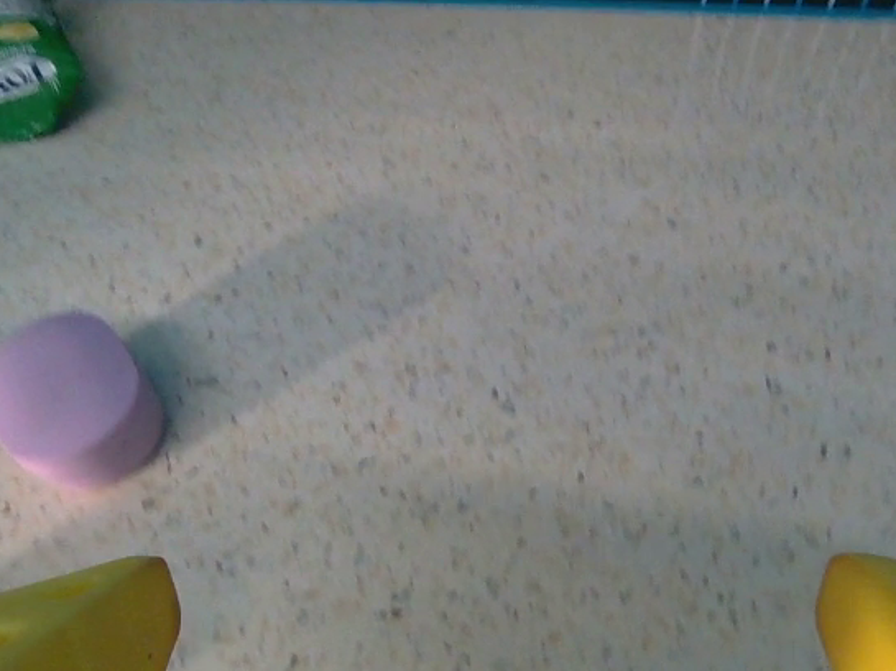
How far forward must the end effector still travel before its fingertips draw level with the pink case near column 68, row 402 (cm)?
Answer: About 8.6 cm, forward only.
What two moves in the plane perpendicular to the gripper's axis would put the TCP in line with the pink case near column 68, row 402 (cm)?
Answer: Shift 12.0 cm left and 2.0 cm down.
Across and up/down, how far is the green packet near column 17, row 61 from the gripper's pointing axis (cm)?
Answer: Shift 22.9 cm left and 6.2 cm up.
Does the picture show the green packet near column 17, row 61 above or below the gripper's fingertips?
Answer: In the picture, the green packet near column 17, row 61 is above the gripper's fingertips.
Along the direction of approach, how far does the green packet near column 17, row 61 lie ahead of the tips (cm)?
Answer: 26.9 cm.
